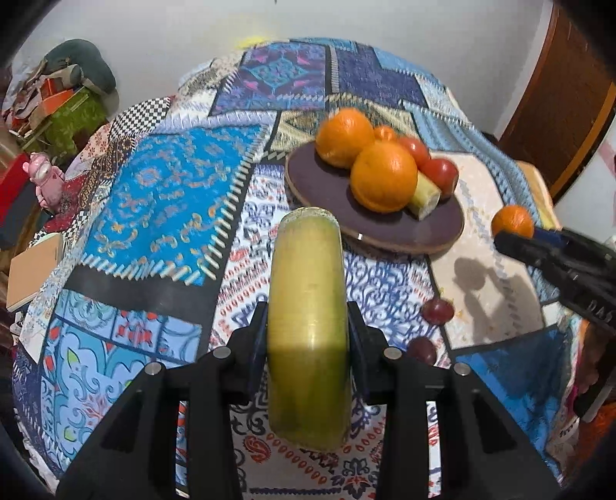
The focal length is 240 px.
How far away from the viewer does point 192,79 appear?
0.443 meters

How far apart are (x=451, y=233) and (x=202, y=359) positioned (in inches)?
8.46

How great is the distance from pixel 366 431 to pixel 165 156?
344 millimetres

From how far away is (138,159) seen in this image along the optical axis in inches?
10.47

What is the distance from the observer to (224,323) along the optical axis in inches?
5.50

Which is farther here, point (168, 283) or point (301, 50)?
point (301, 50)

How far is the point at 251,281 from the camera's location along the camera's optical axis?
0.528ft

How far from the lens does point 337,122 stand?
209 millimetres

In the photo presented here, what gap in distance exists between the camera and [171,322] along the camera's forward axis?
13.5cm

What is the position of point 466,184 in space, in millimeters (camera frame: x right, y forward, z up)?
(218, 266, 88)

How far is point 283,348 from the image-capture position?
0.087 metres

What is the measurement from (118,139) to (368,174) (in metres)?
0.796

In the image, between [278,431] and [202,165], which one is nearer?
[278,431]

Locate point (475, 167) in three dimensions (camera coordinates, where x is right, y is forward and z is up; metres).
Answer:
(0.257, 0.283, 0.125)

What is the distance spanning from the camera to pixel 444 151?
31.4 cm

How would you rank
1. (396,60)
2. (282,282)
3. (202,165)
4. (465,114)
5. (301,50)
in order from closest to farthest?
1. (282,282)
2. (202,165)
3. (301,50)
4. (396,60)
5. (465,114)

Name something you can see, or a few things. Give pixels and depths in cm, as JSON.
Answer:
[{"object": "shorter cut stalk", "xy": [424, 194], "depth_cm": 19.6}, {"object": "round dark brown plate", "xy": [327, 189], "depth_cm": 22.0}, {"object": "patchwork tablecloth", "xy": [162, 200], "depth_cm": 20.2}, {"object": "long yellow-green cut stalk", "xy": [308, 308], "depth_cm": 9.3}]

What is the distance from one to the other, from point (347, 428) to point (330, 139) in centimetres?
22.9
